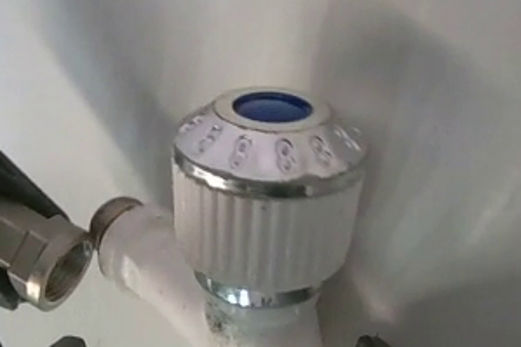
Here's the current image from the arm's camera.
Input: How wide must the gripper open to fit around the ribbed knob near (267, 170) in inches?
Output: About 1.4 inches
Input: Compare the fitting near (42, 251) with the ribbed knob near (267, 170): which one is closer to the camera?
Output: The ribbed knob
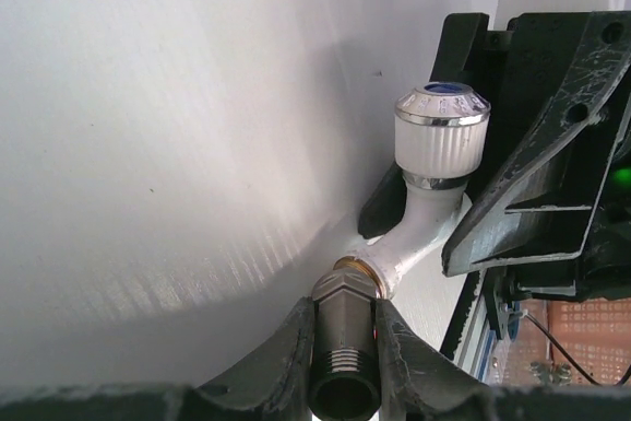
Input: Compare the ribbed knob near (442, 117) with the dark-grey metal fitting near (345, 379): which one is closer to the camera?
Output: The dark-grey metal fitting
